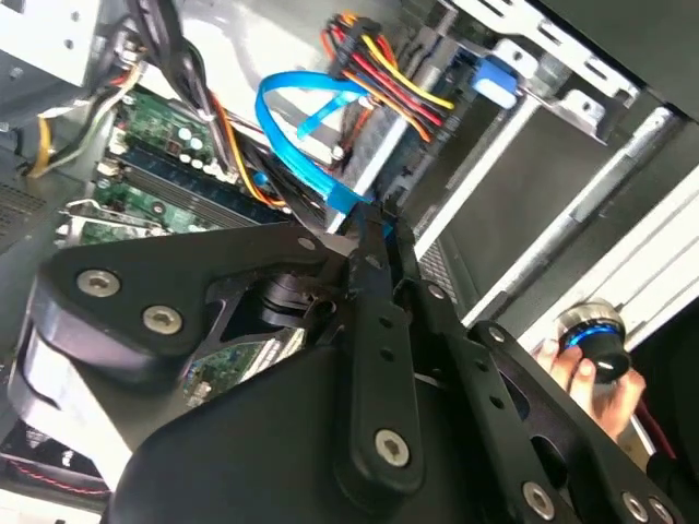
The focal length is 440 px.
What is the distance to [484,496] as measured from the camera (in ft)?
0.225

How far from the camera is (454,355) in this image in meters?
0.093

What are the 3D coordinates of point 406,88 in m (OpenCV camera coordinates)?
(0.023, -0.066, 0.167)

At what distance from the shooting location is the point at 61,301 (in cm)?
6.3

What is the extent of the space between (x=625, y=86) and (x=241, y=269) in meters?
0.153

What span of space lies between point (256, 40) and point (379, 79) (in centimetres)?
17.3

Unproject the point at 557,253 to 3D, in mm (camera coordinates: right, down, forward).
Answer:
(92, -3, 189)

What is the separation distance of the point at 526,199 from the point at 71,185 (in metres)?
0.331

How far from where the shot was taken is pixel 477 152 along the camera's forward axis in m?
0.185

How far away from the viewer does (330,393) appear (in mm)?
76

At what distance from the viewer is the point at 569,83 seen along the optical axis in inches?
6.59

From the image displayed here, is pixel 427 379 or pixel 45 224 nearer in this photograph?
pixel 427 379

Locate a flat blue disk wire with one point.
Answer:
(273, 130)

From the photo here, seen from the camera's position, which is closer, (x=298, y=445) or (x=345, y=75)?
(x=298, y=445)

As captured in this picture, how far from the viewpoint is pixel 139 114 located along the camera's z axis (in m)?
0.307

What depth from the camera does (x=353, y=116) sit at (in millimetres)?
272

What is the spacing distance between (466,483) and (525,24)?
0.143m

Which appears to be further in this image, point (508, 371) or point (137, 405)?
point (508, 371)
